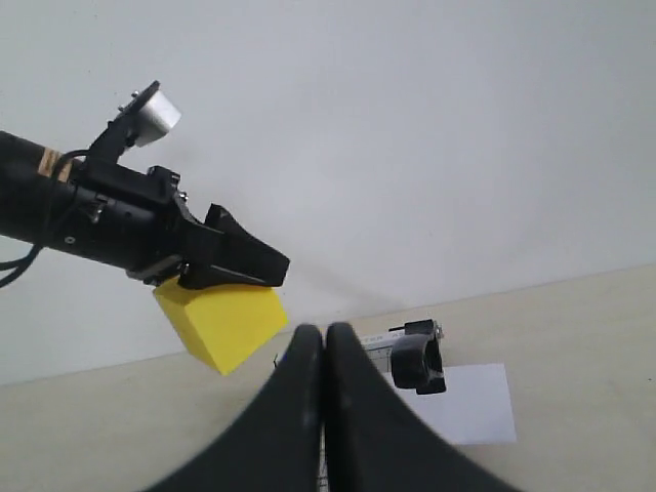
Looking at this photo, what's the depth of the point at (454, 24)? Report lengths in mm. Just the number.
580
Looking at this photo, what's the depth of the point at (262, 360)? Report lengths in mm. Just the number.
696
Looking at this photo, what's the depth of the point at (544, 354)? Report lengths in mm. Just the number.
528
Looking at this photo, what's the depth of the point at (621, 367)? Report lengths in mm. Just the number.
475
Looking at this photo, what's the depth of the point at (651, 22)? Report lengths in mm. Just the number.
552
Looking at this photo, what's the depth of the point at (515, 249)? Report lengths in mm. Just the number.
661
